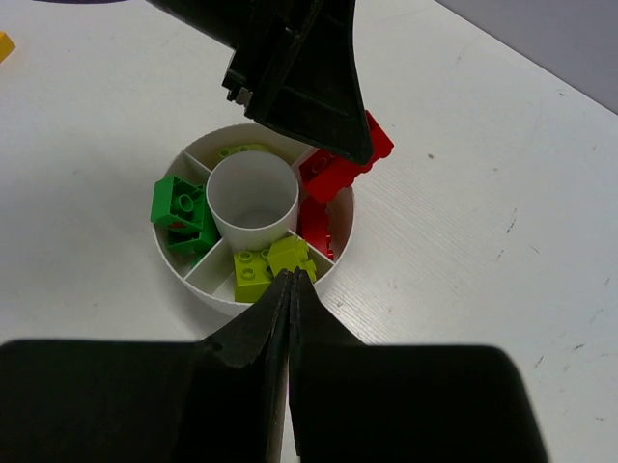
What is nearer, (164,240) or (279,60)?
(279,60)

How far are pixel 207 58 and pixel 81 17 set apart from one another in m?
0.17

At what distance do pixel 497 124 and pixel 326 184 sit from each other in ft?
0.96

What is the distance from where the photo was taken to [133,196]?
37.6 cm

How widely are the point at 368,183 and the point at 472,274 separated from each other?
138 millimetres

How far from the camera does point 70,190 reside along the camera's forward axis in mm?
375

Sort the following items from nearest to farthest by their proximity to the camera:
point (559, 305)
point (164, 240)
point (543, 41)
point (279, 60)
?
point (279, 60) < point (164, 240) < point (559, 305) < point (543, 41)

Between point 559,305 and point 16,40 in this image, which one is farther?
point 16,40

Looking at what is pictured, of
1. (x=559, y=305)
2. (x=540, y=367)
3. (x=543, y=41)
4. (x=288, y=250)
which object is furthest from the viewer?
(x=543, y=41)

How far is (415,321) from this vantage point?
0.35 meters

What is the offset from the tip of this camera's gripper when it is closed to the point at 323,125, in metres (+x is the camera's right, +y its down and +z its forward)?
(0.015, -0.081, 0.070)

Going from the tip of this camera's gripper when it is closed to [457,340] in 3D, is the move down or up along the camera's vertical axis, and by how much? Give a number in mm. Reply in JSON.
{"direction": "down", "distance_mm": 78}

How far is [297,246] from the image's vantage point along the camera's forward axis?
0.818 feet

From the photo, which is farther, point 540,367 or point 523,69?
point 523,69

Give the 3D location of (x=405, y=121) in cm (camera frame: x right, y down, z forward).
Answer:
(11.0, -13.4, 43.4)

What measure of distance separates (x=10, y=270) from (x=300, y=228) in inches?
10.79

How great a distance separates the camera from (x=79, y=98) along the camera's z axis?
1.373ft

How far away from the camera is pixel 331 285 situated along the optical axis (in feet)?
1.16

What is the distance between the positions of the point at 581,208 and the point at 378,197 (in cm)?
22.3

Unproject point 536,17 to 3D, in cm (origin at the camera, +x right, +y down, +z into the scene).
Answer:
(27.4, -26.5, 45.1)

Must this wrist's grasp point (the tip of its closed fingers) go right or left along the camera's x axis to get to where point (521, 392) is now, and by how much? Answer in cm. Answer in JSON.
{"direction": "right", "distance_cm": 2.5}

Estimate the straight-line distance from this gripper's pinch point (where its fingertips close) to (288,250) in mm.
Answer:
93

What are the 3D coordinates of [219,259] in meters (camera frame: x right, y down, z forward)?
(-0.065, 0.016, 0.273)

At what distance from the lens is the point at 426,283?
0.36 m

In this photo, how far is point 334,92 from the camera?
0.21m

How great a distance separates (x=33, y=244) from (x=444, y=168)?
0.42 m

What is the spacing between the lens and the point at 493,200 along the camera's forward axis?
1.315ft
